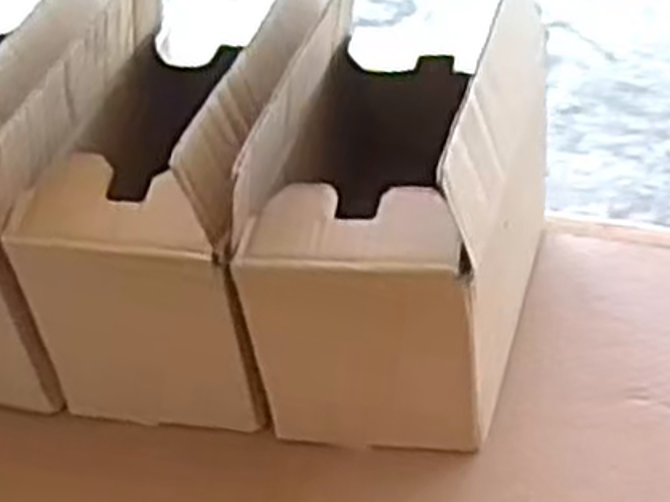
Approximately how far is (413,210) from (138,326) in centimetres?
20.2

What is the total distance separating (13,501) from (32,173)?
20.4 cm

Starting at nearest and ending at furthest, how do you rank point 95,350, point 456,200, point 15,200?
point 456,200
point 15,200
point 95,350

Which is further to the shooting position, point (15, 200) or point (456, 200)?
point (15, 200)

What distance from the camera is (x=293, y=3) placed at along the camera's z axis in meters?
0.676

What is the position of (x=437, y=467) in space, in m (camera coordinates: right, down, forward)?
(0.063, 0.134, 0.680)

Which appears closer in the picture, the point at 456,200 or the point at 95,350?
the point at 456,200

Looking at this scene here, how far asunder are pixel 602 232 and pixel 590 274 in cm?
6.1

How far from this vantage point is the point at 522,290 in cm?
74.9

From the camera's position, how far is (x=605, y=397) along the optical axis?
69.0 cm

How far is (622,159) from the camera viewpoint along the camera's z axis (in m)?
2.038

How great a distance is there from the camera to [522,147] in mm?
646

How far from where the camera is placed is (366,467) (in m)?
0.690

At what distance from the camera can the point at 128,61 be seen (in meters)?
0.737

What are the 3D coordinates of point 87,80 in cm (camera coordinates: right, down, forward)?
(-14.8, -10.2, 68.2)

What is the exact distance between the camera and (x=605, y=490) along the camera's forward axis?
644mm

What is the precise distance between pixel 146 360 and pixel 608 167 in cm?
148.7

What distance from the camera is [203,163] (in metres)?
0.603

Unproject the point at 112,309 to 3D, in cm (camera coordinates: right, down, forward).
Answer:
(-13.6, 3.6, 69.2)

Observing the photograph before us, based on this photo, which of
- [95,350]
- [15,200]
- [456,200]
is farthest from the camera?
[95,350]

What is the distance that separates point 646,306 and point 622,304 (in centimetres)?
1.6

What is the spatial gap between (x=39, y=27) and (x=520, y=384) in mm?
367
